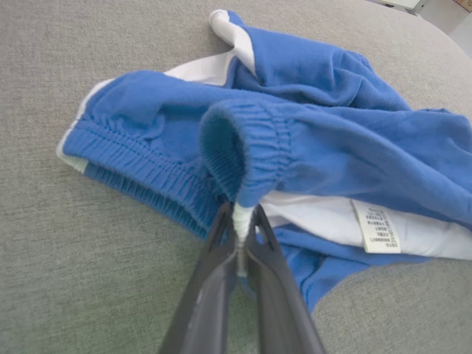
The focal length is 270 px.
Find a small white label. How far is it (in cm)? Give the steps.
Pixel: (381, 243)
Edge pixels: (370, 203), (384, 253)
Apparent span = sqrt((384 - 370)^2 + (253 - 203)^2) = 52 px
Physical span: about 2.9 cm
Depth = focal length * physical span / apparent span = 270 * 2.9 / 52 = 15.1 cm
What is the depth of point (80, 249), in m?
0.118
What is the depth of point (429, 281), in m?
0.187
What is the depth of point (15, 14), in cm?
15.9
